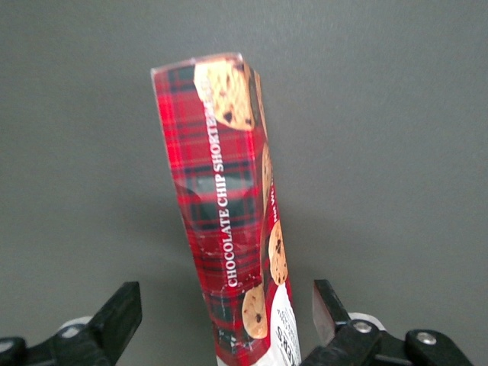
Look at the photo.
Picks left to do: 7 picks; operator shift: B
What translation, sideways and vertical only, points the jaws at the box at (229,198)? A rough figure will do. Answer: The move is 1cm to the right and 5cm up.
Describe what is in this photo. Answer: A long, narrow box of chocolate chip shortbread-style cookies lies on a plain grey surface. The packaging has a red tartan pattern with pictures of cookies on it. Two black gripper fingers reach in from the bottom corners.
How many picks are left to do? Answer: 7 picks
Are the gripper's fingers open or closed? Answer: The fingers are open, with a wide gap between them.
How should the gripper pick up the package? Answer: Grip it gently across its narrow sides so the packaging isn't crushed.
